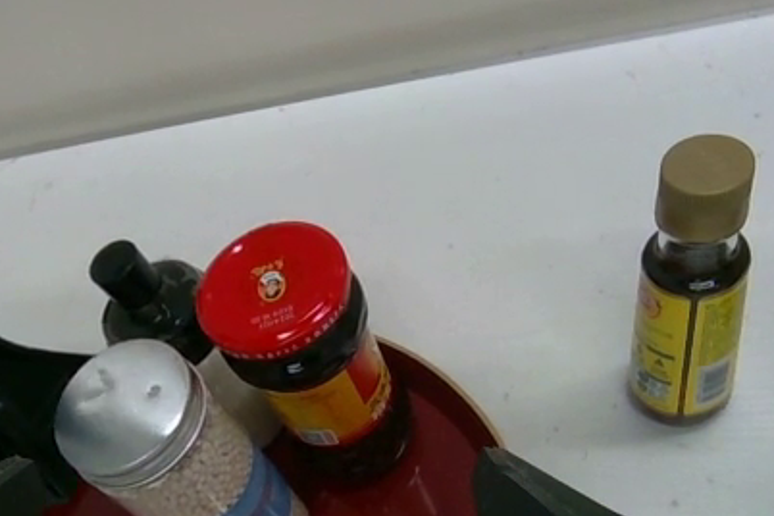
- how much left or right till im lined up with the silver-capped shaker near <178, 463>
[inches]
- left: 1.3 inches
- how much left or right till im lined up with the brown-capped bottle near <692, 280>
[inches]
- right: 6.2 inches
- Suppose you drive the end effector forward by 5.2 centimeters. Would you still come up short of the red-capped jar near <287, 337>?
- yes
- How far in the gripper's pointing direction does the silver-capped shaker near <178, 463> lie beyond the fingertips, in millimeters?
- 72 millimeters
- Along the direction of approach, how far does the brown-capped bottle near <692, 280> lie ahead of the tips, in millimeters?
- 123 millimeters
